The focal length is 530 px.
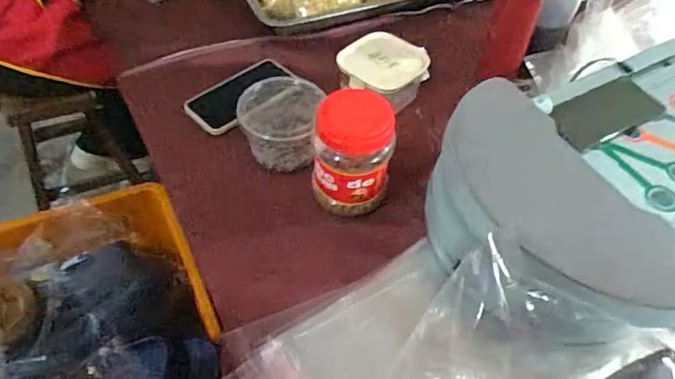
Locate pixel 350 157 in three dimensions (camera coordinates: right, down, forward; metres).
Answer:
(0.015, -0.035, 0.585)

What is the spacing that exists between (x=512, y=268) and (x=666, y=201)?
24.0 centimetres

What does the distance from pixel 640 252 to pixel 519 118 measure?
188 millimetres

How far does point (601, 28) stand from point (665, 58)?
95 mm

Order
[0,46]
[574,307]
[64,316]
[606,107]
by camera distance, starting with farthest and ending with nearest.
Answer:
1. [0,46]
2. [64,316]
3. [606,107]
4. [574,307]

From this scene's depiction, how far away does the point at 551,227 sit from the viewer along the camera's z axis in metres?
0.528

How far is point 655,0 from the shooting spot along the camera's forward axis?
832 millimetres

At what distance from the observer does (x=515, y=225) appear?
530mm

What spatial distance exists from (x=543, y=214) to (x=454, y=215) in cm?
8.8

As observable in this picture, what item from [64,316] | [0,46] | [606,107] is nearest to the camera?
[606,107]

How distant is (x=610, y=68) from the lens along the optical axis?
74.0 cm

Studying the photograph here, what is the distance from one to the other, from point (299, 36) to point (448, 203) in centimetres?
42.1

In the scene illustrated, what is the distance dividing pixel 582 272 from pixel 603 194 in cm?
10.3

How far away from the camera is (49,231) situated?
0.825 metres

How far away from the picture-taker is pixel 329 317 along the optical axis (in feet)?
1.835

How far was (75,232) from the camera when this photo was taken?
83.8cm

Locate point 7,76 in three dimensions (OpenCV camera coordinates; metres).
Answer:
(-0.564, -0.194, 0.913)

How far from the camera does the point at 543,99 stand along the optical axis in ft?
2.119

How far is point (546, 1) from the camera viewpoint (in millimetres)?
765

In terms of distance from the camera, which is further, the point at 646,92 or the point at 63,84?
the point at 63,84

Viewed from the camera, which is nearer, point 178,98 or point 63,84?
point 178,98

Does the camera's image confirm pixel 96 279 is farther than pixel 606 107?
Yes

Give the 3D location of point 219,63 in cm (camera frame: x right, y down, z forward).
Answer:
(-17.9, -19.1, 81.0)
